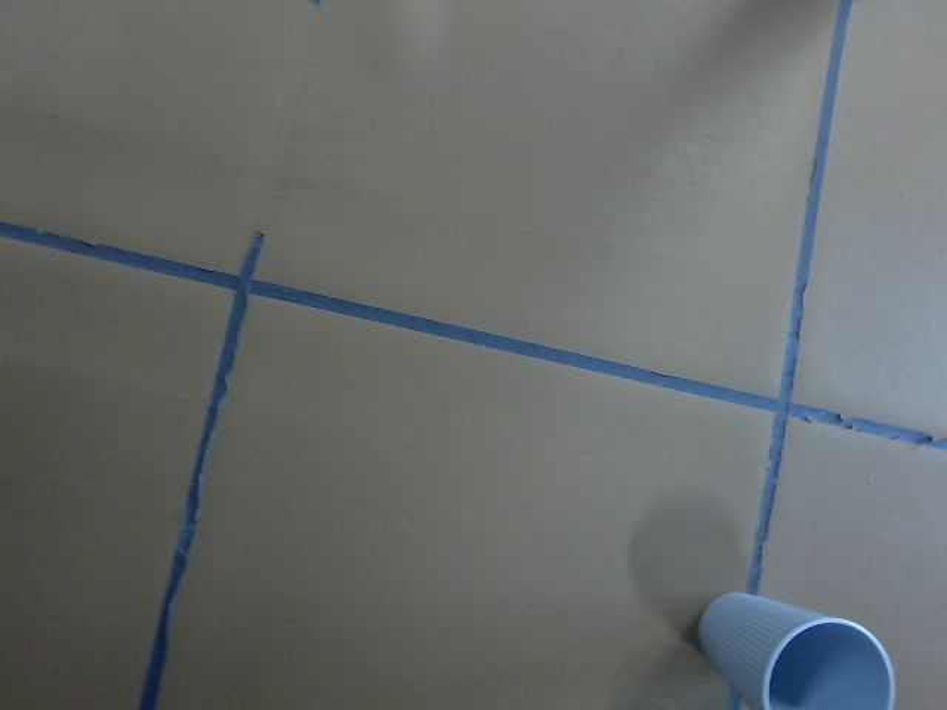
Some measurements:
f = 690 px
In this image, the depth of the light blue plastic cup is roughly 478 mm.
